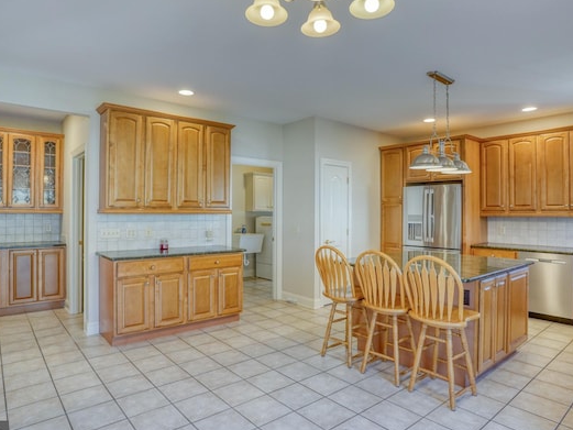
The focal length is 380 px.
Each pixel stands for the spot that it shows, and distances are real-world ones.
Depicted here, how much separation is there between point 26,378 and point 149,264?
1.36 m

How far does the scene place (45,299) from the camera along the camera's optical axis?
16.7 ft

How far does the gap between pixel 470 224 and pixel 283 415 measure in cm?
393

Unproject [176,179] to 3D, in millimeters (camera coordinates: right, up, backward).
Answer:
(-1278, 410, -4389)

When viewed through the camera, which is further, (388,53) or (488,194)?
(488,194)

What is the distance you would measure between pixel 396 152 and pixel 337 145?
1.06m

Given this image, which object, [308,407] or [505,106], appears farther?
[505,106]

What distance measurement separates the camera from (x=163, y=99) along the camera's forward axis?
4.54 metres

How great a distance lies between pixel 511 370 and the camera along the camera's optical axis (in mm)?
3266

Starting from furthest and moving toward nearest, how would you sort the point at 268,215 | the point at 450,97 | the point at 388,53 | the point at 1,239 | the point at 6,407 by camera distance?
the point at 268,215, the point at 1,239, the point at 450,97, the point at 388,53, the point at 6,407

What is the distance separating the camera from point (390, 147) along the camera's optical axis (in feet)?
19.9

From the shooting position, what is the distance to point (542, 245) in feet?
17.0

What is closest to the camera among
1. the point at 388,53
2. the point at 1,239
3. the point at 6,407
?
the point at 6,407

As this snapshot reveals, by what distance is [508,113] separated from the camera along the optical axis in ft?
16.6

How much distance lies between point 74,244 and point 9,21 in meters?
2.86

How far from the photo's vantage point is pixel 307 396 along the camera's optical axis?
2768 mm

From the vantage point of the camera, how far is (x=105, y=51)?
3149mm

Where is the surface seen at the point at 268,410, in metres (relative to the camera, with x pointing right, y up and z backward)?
(-0.12, -1.32, -2.57)

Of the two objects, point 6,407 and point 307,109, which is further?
point 307,109

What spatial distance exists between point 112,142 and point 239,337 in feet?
8.09

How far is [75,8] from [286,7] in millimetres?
1407

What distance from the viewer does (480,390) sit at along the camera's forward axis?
2.89 meters

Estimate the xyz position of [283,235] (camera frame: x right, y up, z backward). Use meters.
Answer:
(-0.05, -0.32, -5.79)
